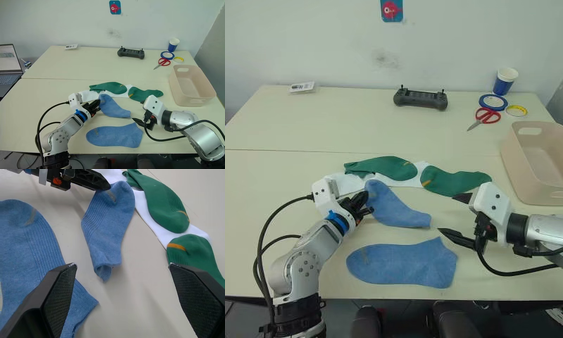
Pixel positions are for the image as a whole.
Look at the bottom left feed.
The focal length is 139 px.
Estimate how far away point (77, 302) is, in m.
0.157
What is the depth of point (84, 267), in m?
0.188
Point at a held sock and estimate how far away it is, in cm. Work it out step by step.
Location: (107, 228)
Edges: (81, 223), (124, 234)
Span in pixels = sqrt((124 - 81)^2 + (234 - 223)^2) = 44 px
Physical span ≈ 7.3 cm
Depth = focal length * physical span / span in pixels = 139 * 7.3 / 44 = 23.1 cm
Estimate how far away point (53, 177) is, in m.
0.209
